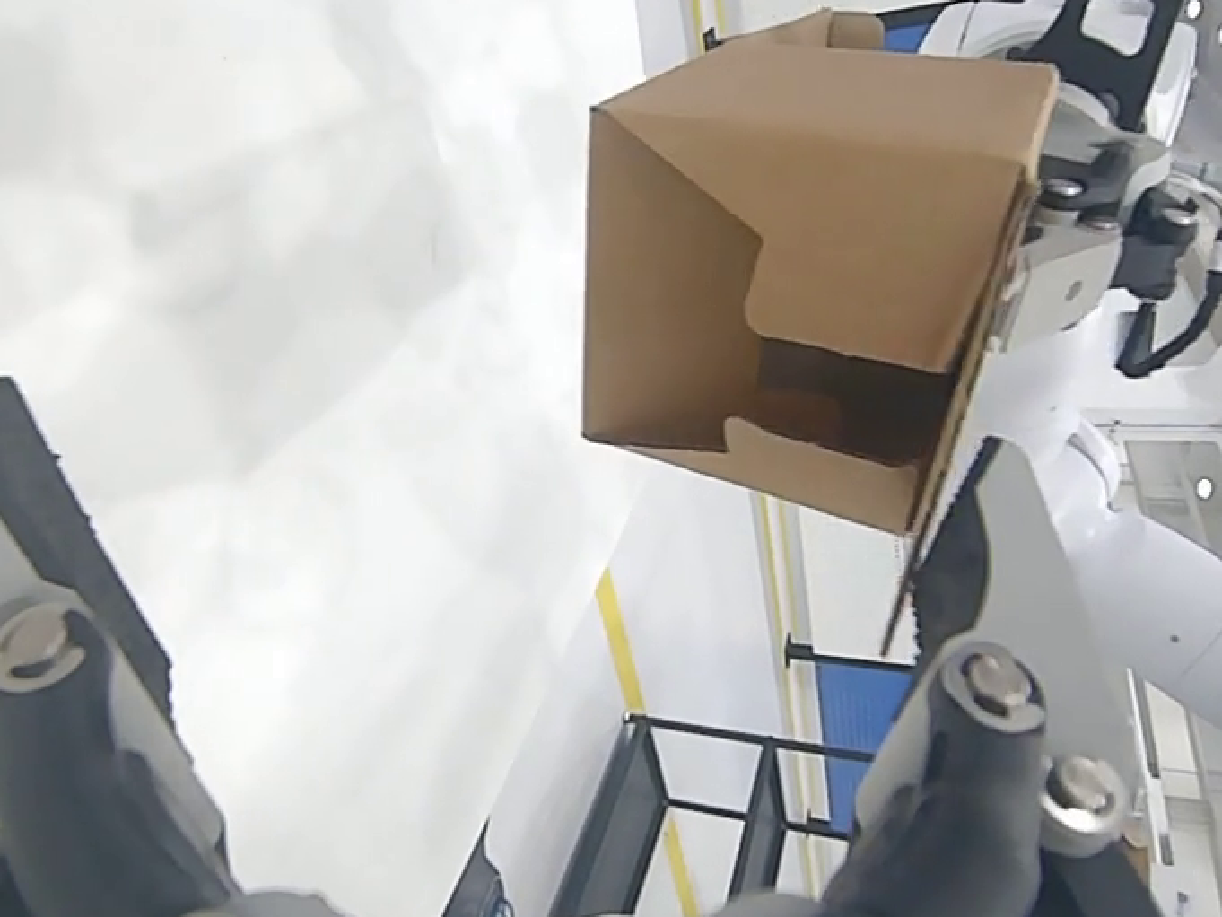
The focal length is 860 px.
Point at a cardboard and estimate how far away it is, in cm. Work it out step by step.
Pixel: (808, 216)
Endpoints: (588, 192), (994, 306)
Size in the image = sqrt((994 - 588)^2 + (306 - 192)^2) = 422 px
Physical size ≈ 8.2 cm
Distance = focal length * physical size / size in the image = 860 * 8.2 / 422 = 16.7 cm
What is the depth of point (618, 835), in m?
2.145
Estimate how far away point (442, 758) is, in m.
0.427
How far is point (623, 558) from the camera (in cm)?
234.0
